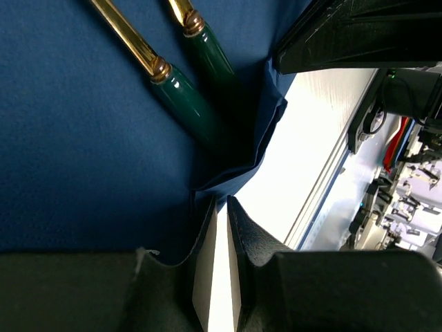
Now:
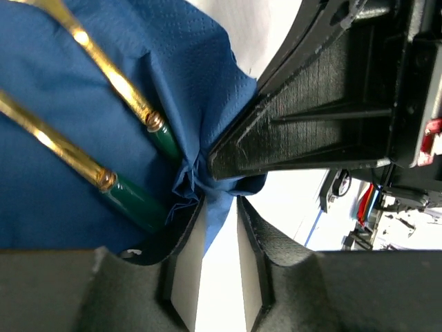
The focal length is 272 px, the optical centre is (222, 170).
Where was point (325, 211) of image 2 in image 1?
[353, 151]
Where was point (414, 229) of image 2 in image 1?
[438, 179]
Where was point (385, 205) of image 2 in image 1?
[408, 155]
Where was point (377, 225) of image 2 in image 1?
[398, 176]
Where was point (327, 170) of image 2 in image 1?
[359, 101]
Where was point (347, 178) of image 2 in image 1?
[381, 113]
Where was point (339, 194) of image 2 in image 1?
[370, 131]
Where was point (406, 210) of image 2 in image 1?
[430, 161]
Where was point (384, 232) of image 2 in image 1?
[404, 183]
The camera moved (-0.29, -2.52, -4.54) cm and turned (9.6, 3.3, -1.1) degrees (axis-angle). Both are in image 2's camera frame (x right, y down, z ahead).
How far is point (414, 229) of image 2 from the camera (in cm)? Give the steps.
Match in image 1: (438, 179)
Lens distortion: small
Without the rotation = (438, 179) rotated by (-9.6, -3.3, 1.1) degrees = (417, 228)
Disparity in x = 417 − 414 = 3 px, too small to triangulate
Estimated depth ≈ 331.7 cm
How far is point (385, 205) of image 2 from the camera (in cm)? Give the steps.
Match in image 1: (408, 155)
Lens distortion: small
Without the rotation = (408, 155) rotated by (-9.6, -3.3, 1.1) degrees = (387, 204)
Disparity in x = 387 − 385 = 2 px, too small to triangulate
Estimated depth ≈ 285.0 cm
